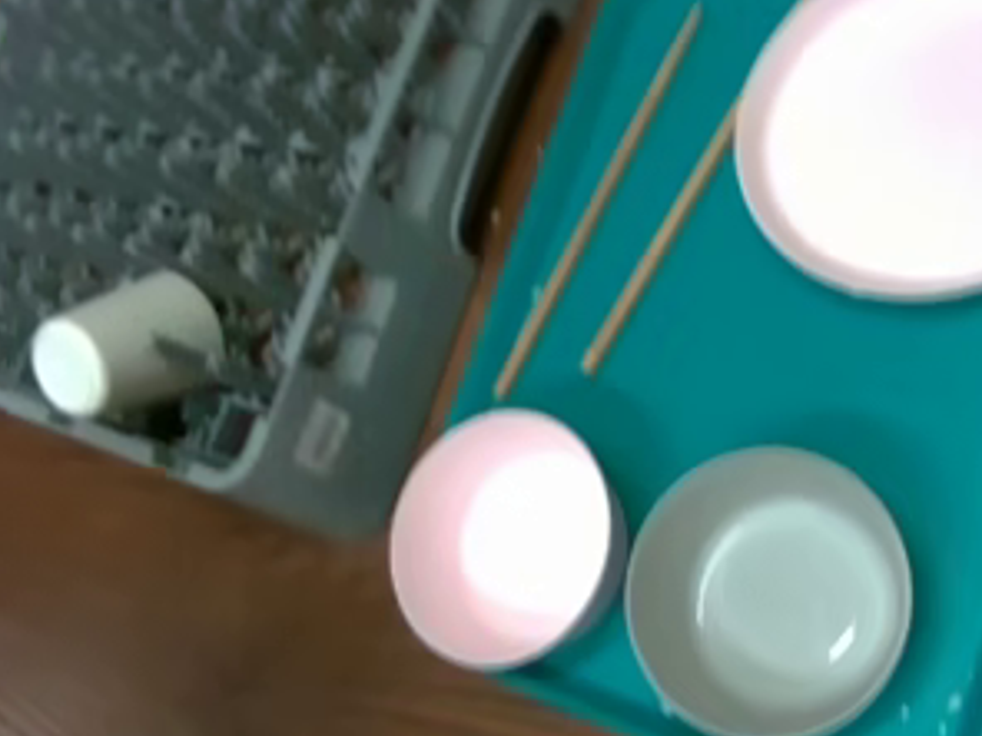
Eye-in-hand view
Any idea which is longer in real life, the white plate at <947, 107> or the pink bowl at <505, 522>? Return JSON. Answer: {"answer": "white plate"}
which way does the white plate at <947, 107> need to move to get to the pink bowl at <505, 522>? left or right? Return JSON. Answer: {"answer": "left"}
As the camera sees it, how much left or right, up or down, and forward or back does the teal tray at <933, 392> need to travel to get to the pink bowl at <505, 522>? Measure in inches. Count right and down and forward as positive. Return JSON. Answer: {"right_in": -7.6, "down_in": 2.5, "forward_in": 2.2}
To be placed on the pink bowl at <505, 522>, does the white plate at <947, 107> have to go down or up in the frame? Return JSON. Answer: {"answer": "down"}
